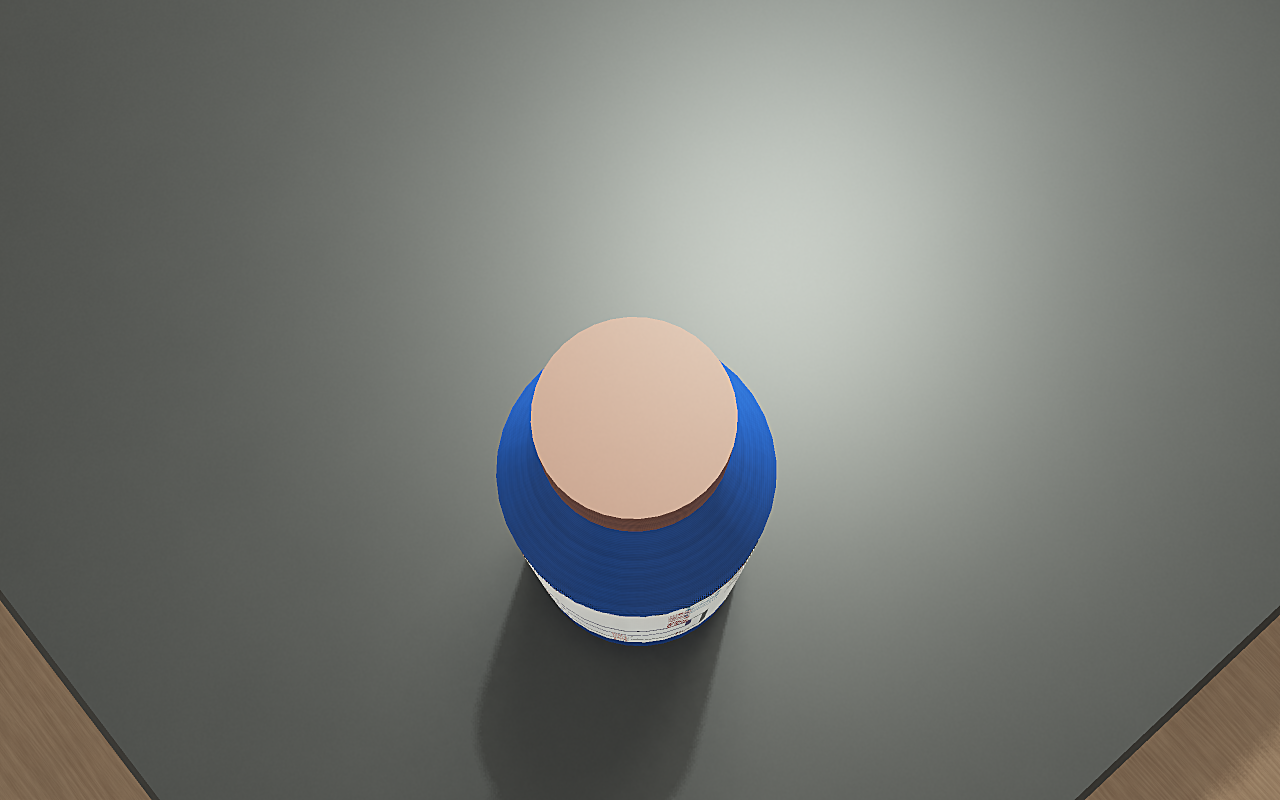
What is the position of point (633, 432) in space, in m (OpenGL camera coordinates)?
(-0.001, -0.005, -0.212)

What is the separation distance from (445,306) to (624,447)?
0.522 ft

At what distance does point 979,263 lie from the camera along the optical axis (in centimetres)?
36.3

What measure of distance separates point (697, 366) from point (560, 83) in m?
0.179

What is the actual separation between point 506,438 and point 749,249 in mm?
131

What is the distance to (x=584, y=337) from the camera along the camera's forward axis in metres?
0.215

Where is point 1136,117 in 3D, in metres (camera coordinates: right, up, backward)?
(0.126, 0.071, -0.371)

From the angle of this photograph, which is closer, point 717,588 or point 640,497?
point 640,497

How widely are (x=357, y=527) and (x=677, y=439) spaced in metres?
0.157

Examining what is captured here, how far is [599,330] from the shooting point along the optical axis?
8.49 inches

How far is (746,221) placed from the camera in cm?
36.6

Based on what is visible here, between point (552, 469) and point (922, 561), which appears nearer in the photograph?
point (552, 469)

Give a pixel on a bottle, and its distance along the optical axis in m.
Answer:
[636, 479], 0.211 m

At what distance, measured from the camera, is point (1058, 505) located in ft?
1.146

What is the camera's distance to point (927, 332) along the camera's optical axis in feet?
1.178

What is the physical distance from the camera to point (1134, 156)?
0.369m

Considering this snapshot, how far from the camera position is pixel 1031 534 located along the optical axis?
13.69 inches
